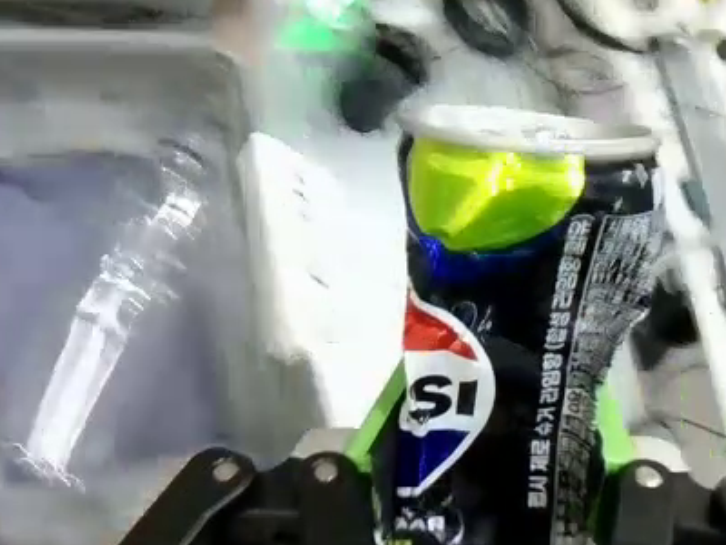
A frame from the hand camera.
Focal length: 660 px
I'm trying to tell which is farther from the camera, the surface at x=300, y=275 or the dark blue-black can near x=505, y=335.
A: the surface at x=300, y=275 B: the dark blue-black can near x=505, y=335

A

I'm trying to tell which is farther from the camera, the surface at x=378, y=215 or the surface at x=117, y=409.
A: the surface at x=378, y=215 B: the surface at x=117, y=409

A

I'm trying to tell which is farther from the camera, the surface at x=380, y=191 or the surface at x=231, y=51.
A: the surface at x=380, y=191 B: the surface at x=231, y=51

A

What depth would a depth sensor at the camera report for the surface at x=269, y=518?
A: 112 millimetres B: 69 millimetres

A

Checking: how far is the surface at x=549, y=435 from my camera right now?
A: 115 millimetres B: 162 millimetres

A

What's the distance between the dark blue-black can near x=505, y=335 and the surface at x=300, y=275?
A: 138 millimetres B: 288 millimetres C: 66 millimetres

B

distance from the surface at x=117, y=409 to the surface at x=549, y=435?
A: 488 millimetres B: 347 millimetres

B

